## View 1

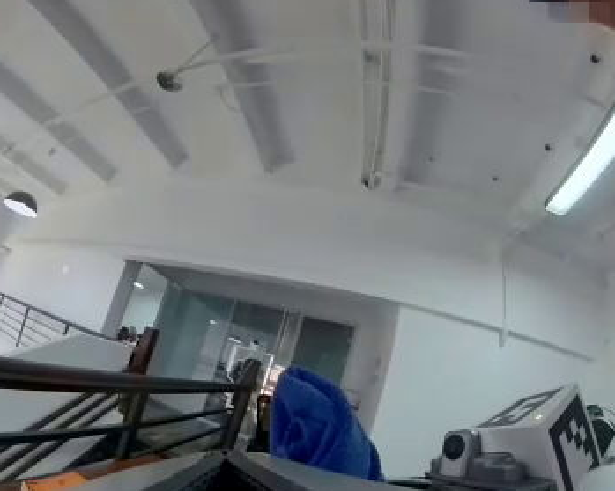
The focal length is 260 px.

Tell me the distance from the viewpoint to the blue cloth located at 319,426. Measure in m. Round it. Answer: The range from the camera to the blue cloth located at 319,426 is 0.1 metres.
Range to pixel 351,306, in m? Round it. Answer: In camera coordinates, pixel 351,306 has a depth of 4.4 metres.
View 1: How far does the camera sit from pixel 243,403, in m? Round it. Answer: Pixel 243,403 has a depth from the camera of 2.1 metres.
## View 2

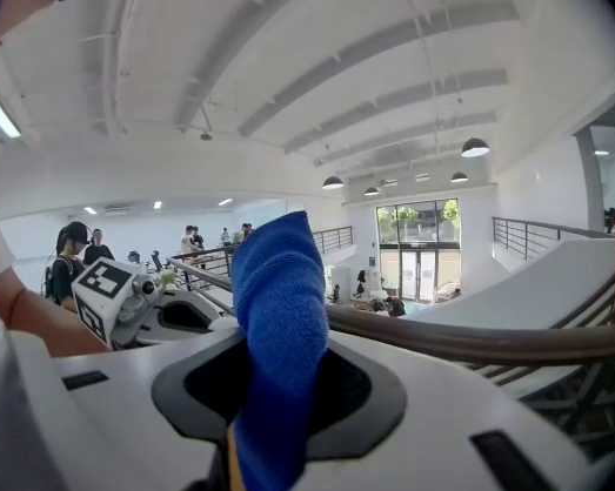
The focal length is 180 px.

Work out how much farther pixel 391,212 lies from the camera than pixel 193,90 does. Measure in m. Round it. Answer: The difference in camera distance, pixel 391,212 minus pixel 193,90, is 5.4 metres.
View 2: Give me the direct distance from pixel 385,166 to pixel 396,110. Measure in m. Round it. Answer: A string stretched from pixel 385,166 to pixel 396,110 would measure 2.7 metres.
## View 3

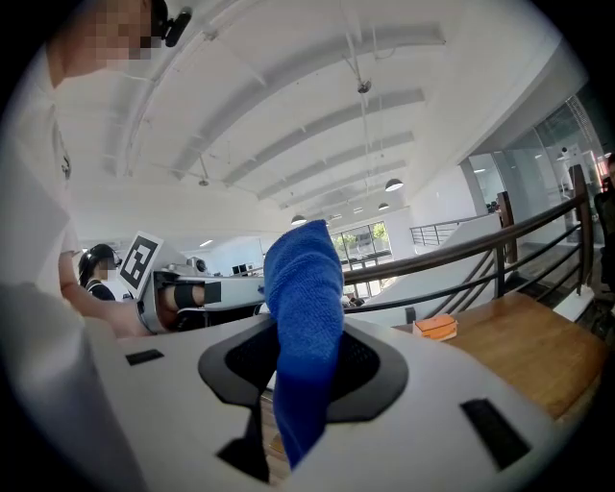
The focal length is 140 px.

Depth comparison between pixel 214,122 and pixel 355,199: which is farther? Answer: Measured from the camera, the farther of pixel 214,122 and pixel 355,199 is pixel 355,199.
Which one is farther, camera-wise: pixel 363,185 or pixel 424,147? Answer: Out of pixel 363,185 and pixel 424,147, the one further from the camera is pixel 363,185.
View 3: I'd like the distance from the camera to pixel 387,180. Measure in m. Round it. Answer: In camera coordinates, pixel 387,180 has a depth of 5.5 metres.
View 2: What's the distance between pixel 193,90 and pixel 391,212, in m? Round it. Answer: From pixel 193,90 to pixel 391,212 it is 7.6 metres.
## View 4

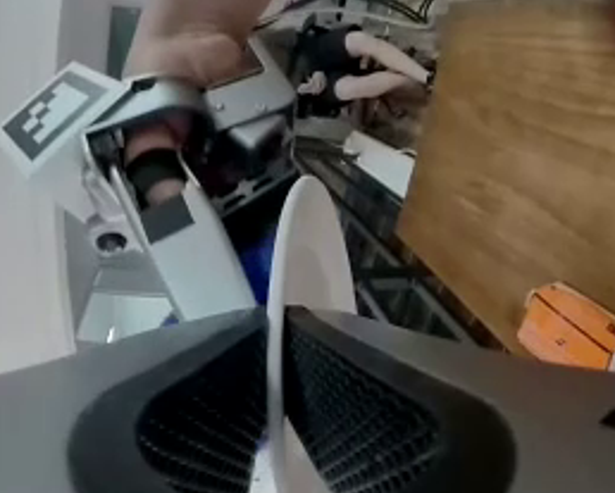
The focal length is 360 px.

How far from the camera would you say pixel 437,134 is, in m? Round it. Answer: Along the camera's viewing axis, pixel 437,134 is 0.8 metres out.
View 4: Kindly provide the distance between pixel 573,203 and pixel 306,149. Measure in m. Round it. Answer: A string stretched from pixel 573,203 to pixel 306,149 would measure 2.0 metres.
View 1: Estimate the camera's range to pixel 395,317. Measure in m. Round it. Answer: From the lens, pixel 395,317 is about 2.6 metres away.
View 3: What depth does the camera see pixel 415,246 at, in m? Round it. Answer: Measured from the camera, pixel 415,246 is 6.2 metres away.
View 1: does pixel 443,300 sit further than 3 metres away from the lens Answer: No.
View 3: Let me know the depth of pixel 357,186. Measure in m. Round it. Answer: Pixel 357,186 sits 5.8 metres from the camera.
